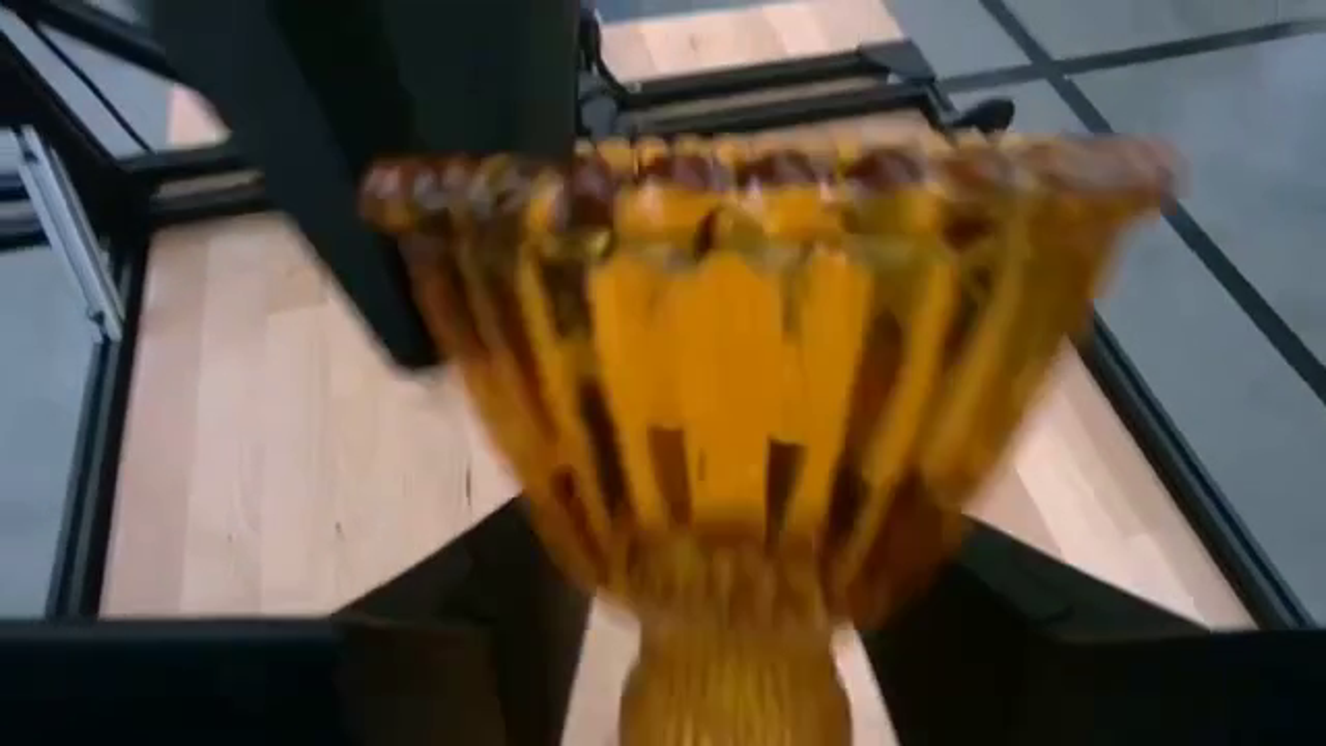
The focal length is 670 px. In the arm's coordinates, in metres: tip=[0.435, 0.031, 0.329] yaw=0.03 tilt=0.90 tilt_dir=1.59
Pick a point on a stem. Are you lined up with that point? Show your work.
Stem: pixel (724, 664)
Spot straight below the gripper: (725, 482)
Error right in the picture: about -0.003 m
Error up in the picture: about -0.030 m
Picture right, in the arm's axes = (cos(yaw), sin(yaw)) = (cos(0.03), sin(0.03)) = (1.000, 0.030)
Picture up, in the arm's axes = (-sin(yaw), cos(yaw)) = (-0.030, 1.000)
Move = error right * picture right + error up * picture up = -0.003 * (1.000, 0.030) + (-0.030) * (-0.030, 1.000) = (-0.002, -0.030) m
New position = tip + move = (0.435, 0.031) + (-0.002, -0.030) = (0.433, 0.001) m
Length of the move = sqrt((-0.002)^2 + (-0.030)^2) = 0.030 m
Lined up (within 0.02 m)? 0.030 >= 0.02, so no
